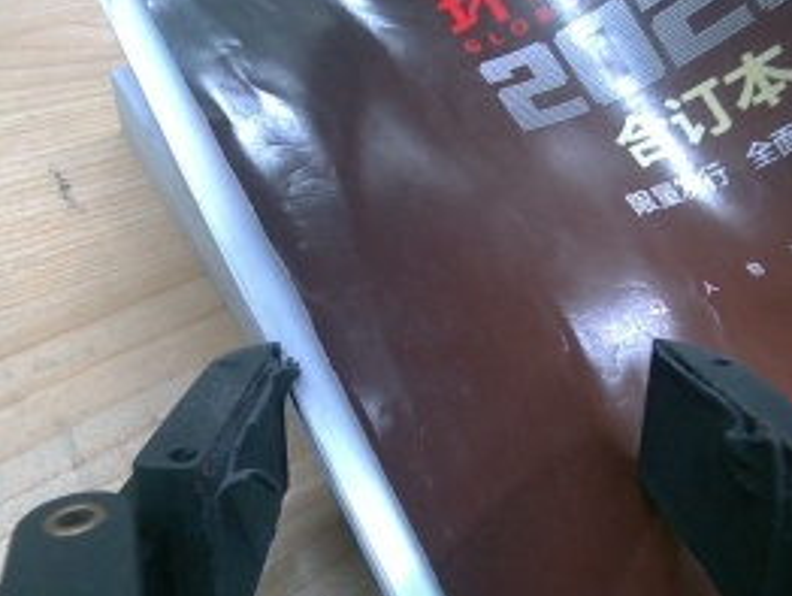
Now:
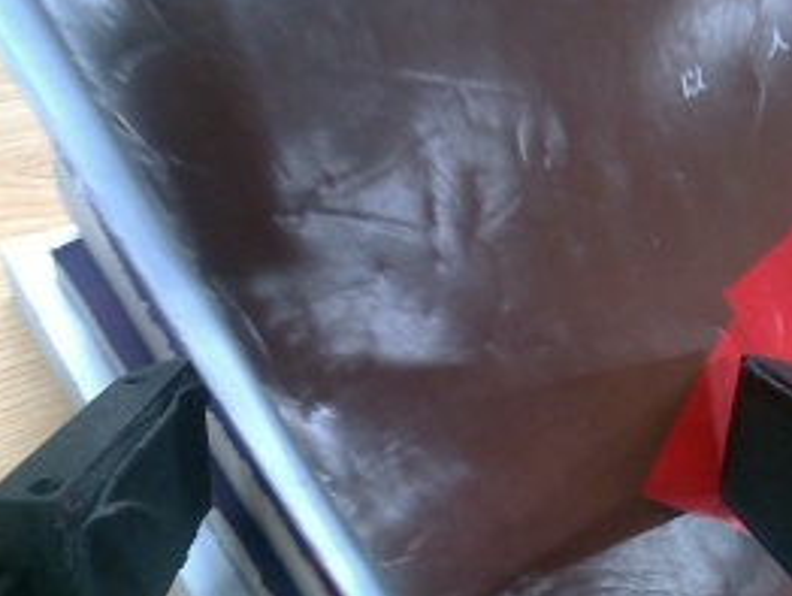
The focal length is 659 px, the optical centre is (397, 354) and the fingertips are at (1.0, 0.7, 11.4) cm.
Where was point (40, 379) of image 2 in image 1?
[150, 202]
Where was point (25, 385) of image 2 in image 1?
[137, 207]
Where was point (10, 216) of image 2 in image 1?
[114, 56]
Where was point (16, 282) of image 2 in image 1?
[126, 107]
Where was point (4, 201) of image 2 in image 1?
[109, 42]
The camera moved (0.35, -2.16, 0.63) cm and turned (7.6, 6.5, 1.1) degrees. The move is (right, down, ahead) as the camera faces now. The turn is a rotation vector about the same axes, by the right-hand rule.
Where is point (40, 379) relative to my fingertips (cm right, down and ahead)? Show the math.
In image 1: (150, 202)
Lens distortion: small
With the camera's turn undone = (150, 202) rotated by (-7.6, -6.5, -1.1) degrees = (65, 292)
Disparity in y = 292 - 379 = -87 px
Pixels from centre = 292 - 354 = -62 px
Depth = (focal length · move down - pixels from centre · move ahead) / disparity = (659 · (-2.16) - (-62) · 0.63) / (-87) = (-1423.44 - (-39.06)) / (-87) = -1384.38 / (-87) = 15.9 cm
Right of the camera = (x - centre x) · depth / focal length = (40 - 397) · 15.9 / 659 = -8.6 cm
Down from the camera = (y - centre y) · depth / focal length = (379 - 354) · 15.9 / 659 = 0.6 cm
From the fingertips = (right, down, depth) - fingertips = (-8.6, 0.6, 15.9) - (1.0, 0.7, 11.4) = (-9.6, -0.1, 4.5) cm
Between the fingers? no
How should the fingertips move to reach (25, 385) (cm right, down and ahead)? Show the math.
In image 1: (137, 207)
Lens distortion: small
With the camera's turn undone = (137, 207) rotated by (-7.6, -6.5, -1.1) degrees = (51, 297)
Disparity in y = 297 - 385 = -88 px
Pixels from centre = 297 - 354 = -57 px
Depth = (focal length · move down - pixels from centre · move ahead) / disparity = (659 · (-2.16) - (-57) · 0.63) / (-88) = (-1423.44 - (-35.91)) / (-88) = -1387.53 / (-88) = 15.8 cm
Right of the camera = (x - centre x) · depth / focal length = (25 - 397) · 15.8 / 659 = -8.9 cm
Down from the camera = (y - centre y) · depth / focal length = (385 - 354) · 15.8 / 659 = 0.7 cm
From the fingertips = (right, down, depth) - fingertips = (-8.9, 0.7, 15.8) - (1.0, 0.7, 11.4) = (-9.9, 0.0, 4.4) cm
Between the fingers? no
